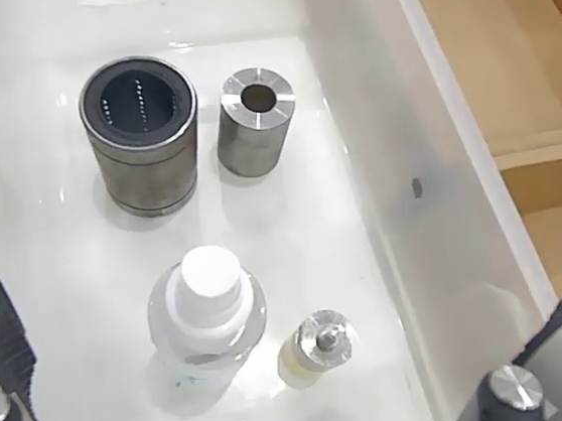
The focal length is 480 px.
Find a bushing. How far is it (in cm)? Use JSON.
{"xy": [254, 120], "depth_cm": 23.6}
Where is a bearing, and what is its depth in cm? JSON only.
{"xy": [139, 137], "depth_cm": 20.5}
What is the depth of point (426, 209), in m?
0.226
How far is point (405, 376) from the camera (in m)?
0.251
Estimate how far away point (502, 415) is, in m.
0.079
